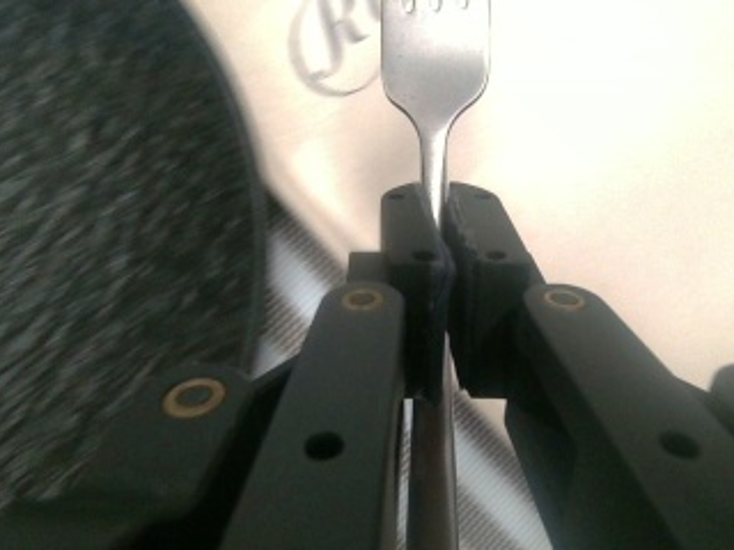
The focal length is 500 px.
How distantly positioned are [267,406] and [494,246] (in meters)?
0.047

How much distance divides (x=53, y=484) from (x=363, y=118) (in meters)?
0.126

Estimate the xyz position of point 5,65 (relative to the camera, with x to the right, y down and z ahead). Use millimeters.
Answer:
(-90, -52, 130)

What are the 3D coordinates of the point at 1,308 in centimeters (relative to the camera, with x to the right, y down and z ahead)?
(-9.0, 0.8, 12.9)

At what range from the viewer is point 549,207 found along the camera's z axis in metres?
0.151

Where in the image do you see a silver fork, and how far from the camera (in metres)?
(439, 69), 0.108 metres

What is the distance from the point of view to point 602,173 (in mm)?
153

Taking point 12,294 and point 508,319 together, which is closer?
point 508,319

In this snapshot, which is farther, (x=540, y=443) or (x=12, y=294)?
(x=12, y=294)

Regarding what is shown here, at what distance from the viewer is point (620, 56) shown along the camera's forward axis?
0.511 feet

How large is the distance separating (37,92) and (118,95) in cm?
2.0

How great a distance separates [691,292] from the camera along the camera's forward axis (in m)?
0.154

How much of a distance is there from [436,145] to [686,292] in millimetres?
104

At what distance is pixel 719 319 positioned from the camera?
15.5cm

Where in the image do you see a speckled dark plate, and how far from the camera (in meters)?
[63,195], 0.130 meters

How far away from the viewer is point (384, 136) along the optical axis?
150mm

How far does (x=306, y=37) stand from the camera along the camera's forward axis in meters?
0.150

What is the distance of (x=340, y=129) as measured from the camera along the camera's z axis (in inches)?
5.88

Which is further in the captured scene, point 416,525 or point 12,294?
point 12,294
